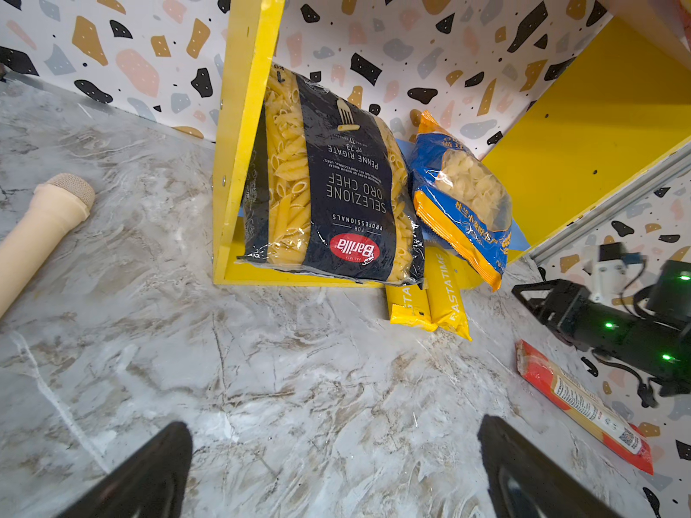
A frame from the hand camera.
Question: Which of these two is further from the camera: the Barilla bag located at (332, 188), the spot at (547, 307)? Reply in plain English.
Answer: When the Barilla bag located at (332, 188) and the spot at (547, 307) are compared by camera distance, the farther is the spot at (547, 307).

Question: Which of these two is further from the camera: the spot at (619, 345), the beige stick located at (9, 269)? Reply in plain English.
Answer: When the spot at (619, 345) and the beige stick located at (9, 269) are compared by camera distance, the farther is the spot at (619, 345).

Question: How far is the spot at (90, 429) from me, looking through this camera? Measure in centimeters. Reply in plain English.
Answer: From where the picture was taken, the spot at (90, 429) is about 25.6 cm away.

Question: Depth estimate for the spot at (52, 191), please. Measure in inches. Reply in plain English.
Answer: The depth of the spot at (52, 191) is 12.2 in.

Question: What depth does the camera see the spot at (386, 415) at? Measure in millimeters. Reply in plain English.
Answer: Measured from the camera, the spot at (386, 415) is 388 mm away.

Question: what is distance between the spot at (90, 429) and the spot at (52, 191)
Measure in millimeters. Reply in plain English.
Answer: A string stretched from the spot at (90, 429) to the spot at (52, 191) would measure 236 mm.

